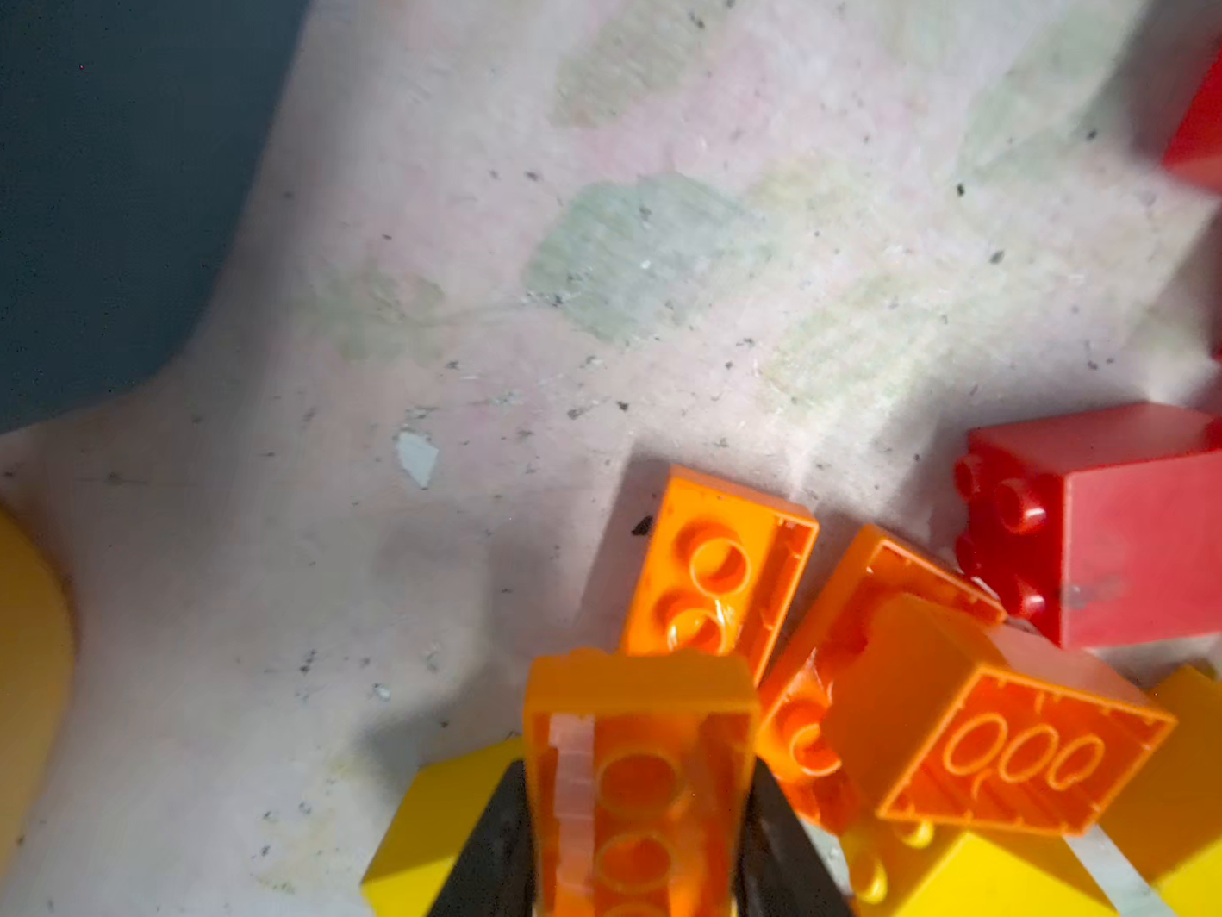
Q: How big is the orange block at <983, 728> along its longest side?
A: 60mm
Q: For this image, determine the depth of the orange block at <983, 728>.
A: 106mm
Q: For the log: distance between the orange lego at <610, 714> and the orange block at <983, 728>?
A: 79mm
